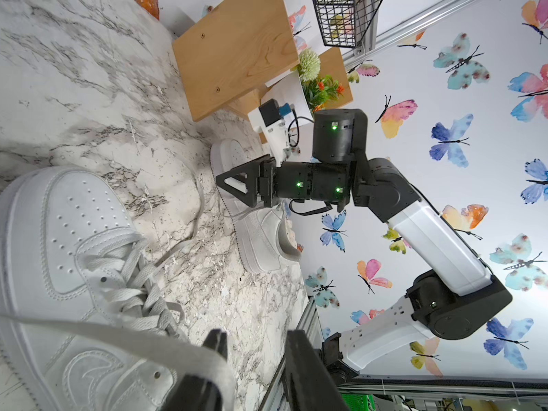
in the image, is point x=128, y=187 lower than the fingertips No.
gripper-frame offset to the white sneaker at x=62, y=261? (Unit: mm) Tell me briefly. Shift 146 mm left, 23 mm down and 76 mm forward.
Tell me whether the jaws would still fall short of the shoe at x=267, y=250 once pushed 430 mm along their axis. No
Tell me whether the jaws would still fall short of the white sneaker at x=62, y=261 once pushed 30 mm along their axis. Yes
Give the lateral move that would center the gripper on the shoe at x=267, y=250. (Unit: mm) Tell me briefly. 24 mm right or so.
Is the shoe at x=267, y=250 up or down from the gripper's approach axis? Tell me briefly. Shift down.
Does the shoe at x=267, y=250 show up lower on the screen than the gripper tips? No.
